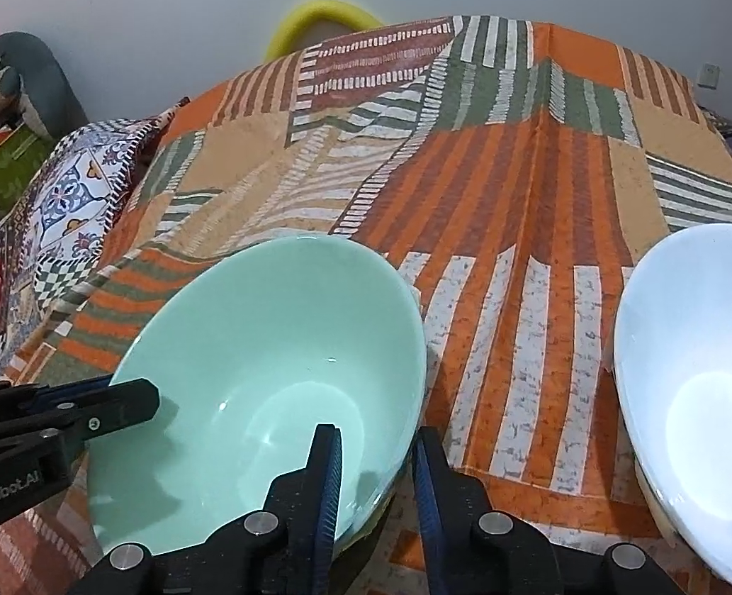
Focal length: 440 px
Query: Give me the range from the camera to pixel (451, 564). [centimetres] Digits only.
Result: 6.5
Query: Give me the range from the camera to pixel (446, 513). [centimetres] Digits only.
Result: 7.7
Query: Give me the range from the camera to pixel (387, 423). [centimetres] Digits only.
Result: 14.5
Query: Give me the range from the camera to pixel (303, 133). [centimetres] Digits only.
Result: 47.7
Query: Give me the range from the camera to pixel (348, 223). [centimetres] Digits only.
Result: 28.0
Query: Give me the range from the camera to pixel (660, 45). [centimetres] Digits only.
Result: 97.9
